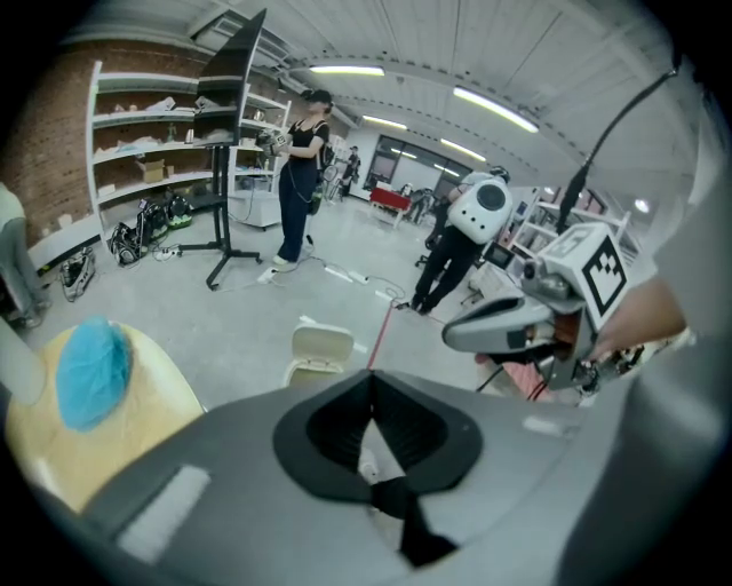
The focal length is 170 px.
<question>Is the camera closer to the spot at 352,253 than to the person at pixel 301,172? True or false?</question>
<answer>false</answer>
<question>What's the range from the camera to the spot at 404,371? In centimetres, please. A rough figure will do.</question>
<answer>111 centimetres</answer>
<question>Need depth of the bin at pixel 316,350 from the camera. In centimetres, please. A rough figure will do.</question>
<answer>53 centimetres</answer>
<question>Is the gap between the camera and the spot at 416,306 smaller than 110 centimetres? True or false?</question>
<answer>false</answer>
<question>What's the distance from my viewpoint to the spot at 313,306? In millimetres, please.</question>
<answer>1334 millimetres</answer>
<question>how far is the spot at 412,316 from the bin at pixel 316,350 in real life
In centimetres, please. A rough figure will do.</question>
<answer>125 centimetres</answer>
